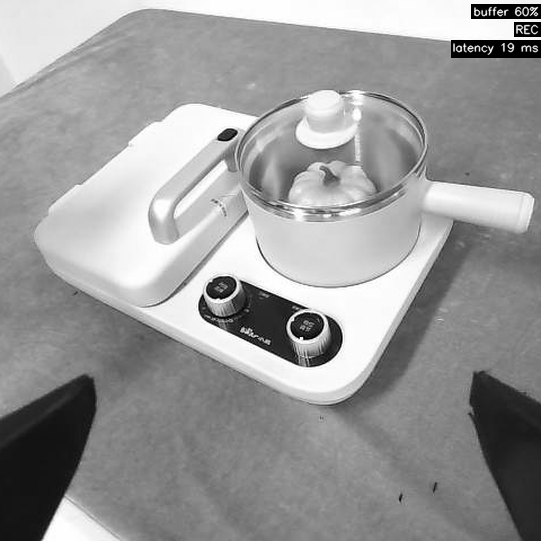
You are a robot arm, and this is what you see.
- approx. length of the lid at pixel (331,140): 15.3 cm
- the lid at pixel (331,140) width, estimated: 10.4 cm
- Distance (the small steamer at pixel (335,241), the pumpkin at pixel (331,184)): 7.2 cm
